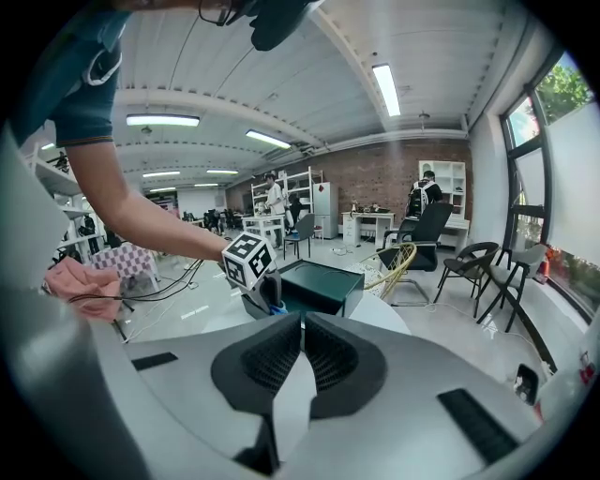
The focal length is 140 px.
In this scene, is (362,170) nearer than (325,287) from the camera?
No

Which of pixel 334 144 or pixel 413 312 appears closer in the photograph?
pixel 413 312

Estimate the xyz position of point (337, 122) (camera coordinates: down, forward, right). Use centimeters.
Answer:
(-295.3, 288.7, 83.8)

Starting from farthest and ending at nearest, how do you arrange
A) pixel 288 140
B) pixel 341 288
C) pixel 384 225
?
pixel 288 140, pixel 384 225, pixel 341 288

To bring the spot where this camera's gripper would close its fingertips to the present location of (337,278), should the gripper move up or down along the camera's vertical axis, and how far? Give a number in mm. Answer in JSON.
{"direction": "down", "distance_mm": 61}

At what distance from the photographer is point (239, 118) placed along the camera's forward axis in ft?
7.298

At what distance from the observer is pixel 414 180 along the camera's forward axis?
290.2 cm

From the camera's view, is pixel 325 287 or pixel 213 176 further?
pixel 213 176

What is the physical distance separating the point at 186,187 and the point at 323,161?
234.63 inches

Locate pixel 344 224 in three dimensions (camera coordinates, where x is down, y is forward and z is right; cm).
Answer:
(-43.4, 382.3, 113.9)

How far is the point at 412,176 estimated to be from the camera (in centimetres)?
292.4

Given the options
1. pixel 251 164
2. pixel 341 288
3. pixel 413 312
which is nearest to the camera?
pixel 341 288

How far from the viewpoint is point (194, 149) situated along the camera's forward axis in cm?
327.9

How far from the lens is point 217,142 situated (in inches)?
128.80

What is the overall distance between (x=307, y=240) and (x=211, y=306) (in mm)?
2952

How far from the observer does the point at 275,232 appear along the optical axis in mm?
3363

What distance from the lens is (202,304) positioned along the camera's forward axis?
146.7cm

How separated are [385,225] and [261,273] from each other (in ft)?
12.278

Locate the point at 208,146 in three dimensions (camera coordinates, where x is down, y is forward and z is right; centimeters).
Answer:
(-285.5, 336.8, -289.4)

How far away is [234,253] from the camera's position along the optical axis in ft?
0.788

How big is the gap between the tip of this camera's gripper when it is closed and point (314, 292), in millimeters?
263

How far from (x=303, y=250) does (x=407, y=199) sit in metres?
3.037

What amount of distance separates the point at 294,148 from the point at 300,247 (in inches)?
127.06

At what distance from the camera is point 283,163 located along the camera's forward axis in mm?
5188

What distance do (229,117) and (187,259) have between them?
343.4 centimetres

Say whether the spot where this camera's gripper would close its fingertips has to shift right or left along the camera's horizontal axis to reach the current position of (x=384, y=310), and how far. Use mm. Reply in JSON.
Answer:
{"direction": "right", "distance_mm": 239}

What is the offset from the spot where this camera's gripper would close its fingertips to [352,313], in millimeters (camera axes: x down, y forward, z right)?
(153, 252, 146)
